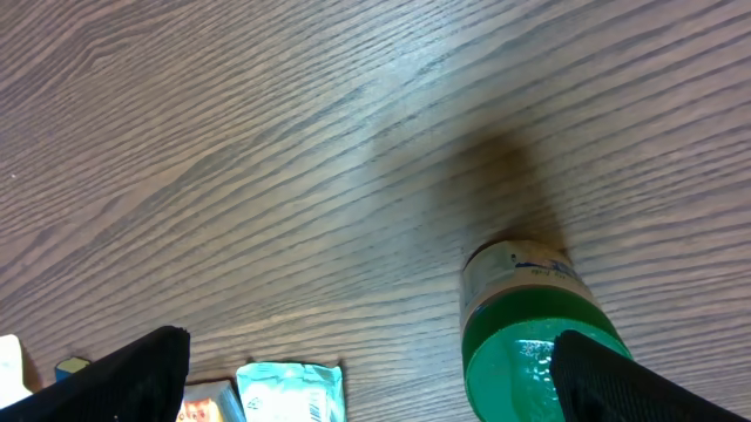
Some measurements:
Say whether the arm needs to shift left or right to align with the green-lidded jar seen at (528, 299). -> right
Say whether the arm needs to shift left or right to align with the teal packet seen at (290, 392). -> left
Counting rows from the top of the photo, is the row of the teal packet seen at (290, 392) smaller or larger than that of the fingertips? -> larger
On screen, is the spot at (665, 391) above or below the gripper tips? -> below
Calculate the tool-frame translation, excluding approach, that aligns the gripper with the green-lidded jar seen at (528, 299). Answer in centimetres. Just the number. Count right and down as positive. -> (6, 2)
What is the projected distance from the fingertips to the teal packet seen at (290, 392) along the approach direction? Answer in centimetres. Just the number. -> 12
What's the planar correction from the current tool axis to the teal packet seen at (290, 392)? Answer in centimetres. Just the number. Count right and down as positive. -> (-6, 16)
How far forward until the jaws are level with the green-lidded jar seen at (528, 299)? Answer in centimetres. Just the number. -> 5
